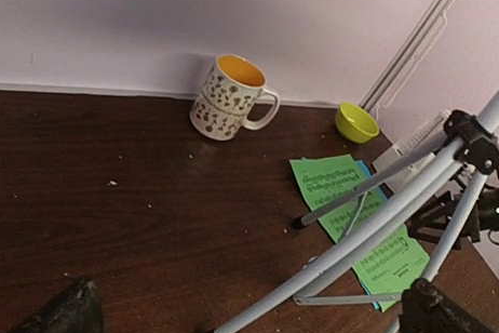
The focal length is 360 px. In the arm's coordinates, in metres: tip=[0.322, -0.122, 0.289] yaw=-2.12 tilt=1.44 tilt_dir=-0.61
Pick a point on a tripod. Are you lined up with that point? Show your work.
Tripod: at (402, 202)
Spot straight below the gripper: below the picture
Error right in the picture ≈ 0.147 m
Error up in the picture ≈ 0.135 m
Picture right, in the arm's axes = (cos(yaw), sin(yaw)) = (cos(-2.12), sin(-2.12)) = (-0.522, -0.853)
Picture up, in the arm's axes = (-sin(yaw), cos(yaw)) = (0.853, -0.522)
Move = error right * picture right + error up * picture up = 0.147 * (-0.522, -0.853) + 0.135 * (0.853, -0.522) = (0.038, -0.196) m
New position = tip + move = (0.322, -0.122) + (0.038, -0.196) = (0.360, -0.318) m
Length of the move = sqrt(0.038^2 + (-0.196)^2) = 0.200 m
Lined up (within 0.02 m)? 0.200 >= 0.02, so no
